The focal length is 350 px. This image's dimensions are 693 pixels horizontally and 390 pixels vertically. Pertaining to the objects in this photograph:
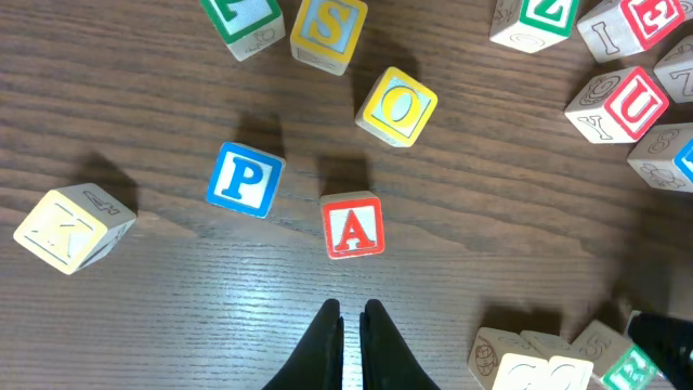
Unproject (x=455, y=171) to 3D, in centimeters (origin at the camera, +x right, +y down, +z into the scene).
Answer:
(6.4, -1.4, 21.2)

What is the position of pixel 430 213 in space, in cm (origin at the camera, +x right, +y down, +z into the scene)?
(4.9, 1.1, 21.3)

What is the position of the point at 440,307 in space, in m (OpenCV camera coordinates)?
(0.058, 0.071, 0.222)

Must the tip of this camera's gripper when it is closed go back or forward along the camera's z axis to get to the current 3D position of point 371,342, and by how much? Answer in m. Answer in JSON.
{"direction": "back", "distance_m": 0.025}

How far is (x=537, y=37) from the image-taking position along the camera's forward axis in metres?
0.185

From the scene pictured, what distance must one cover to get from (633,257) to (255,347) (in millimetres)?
255

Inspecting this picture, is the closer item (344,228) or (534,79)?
(344,228)

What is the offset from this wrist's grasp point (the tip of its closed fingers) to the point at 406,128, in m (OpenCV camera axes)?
(0.030, -0.067, 0.079)

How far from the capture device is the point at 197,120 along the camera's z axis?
0.625 ft

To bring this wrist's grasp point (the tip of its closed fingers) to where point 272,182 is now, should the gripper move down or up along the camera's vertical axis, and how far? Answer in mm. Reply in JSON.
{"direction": "up", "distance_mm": 40}

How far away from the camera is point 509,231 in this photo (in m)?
0.221

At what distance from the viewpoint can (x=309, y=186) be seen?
0.664 feet

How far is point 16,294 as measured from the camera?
0.191m

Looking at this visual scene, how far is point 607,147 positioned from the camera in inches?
8.75

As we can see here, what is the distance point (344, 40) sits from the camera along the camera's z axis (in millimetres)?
166

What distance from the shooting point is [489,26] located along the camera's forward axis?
203mm

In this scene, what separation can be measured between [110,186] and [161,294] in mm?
66

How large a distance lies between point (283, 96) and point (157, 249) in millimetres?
111

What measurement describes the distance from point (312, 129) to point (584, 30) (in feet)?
0.563

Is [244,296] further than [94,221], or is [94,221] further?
[244,296]

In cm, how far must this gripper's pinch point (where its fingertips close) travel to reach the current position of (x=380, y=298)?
12.7

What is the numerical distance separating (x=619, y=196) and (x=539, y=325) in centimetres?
10.0

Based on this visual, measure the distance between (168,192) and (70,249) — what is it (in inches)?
2.01

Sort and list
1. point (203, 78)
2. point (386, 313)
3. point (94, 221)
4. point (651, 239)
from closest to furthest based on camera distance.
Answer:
1. point (386, 313)
2. point (94, 221)
3. point (203, 78)
4. point (651, 239)

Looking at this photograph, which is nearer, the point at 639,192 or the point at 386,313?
the point at 386,313

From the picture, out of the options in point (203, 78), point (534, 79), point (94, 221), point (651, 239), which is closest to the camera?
point (94, 221)

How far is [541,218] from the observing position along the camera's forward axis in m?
0.223
